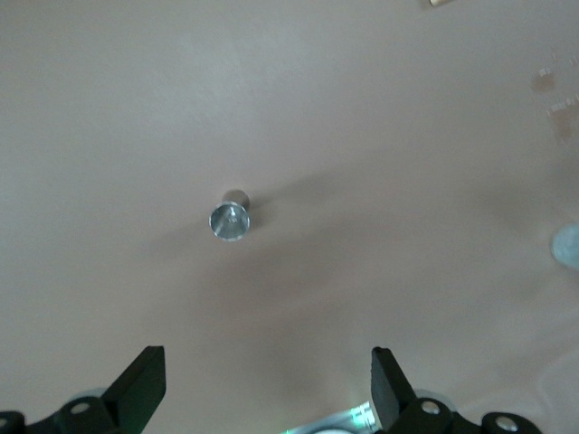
depth diff the surface at x=117, y=321 - the surface at x=175, y=93 (meters) = 0.077
camera range gap the surface at x=185, y=141 over the surface at x=385, y=356 (meters) = 0.376
the surface at x=467, y=197 range from camera (meters) = 0.571
estimated depth of the jigger located at x=231, y=217 (meters) = 0.436
